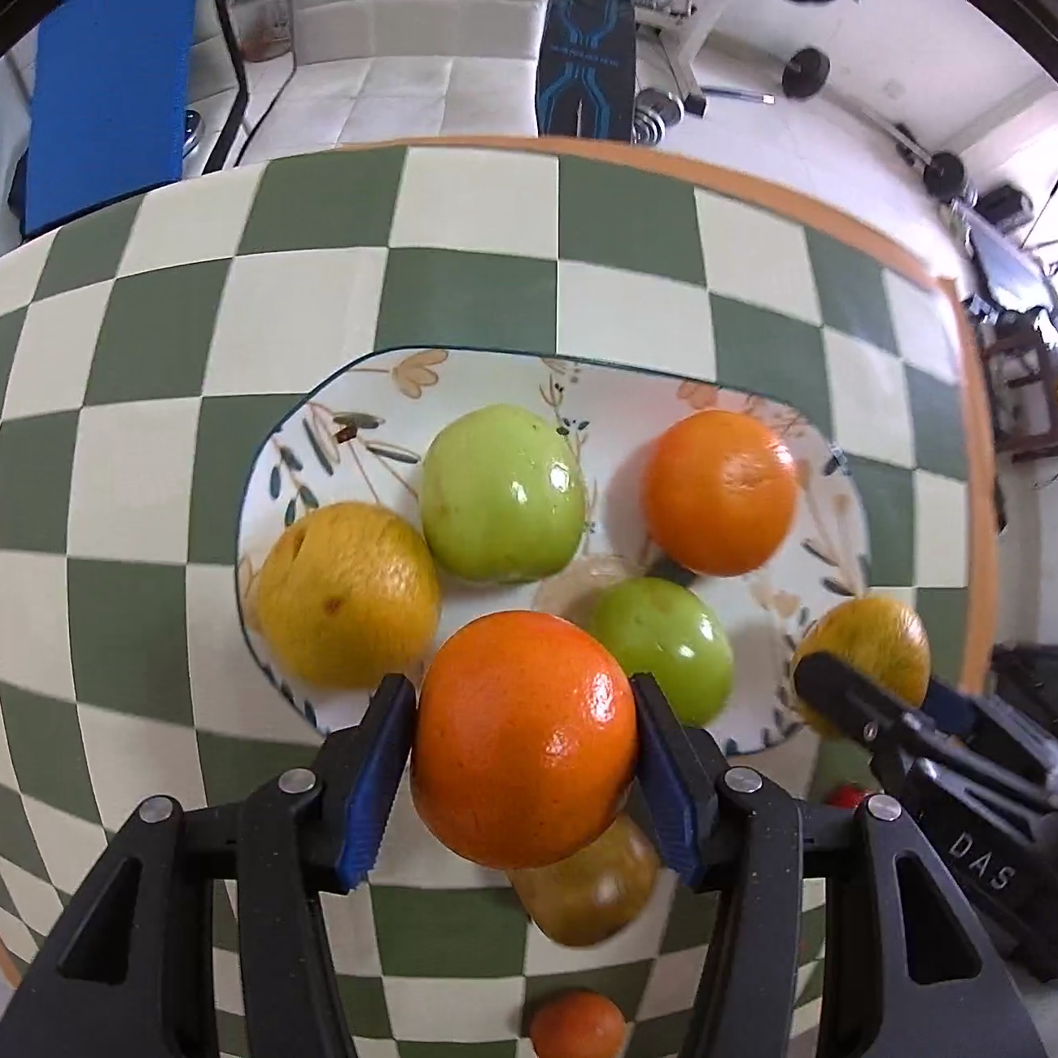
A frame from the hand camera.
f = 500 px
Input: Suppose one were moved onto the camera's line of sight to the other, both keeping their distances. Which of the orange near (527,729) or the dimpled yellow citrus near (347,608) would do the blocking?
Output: the orange
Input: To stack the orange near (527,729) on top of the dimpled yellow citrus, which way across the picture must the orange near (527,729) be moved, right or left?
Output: left
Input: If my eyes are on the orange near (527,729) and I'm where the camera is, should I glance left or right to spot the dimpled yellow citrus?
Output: left
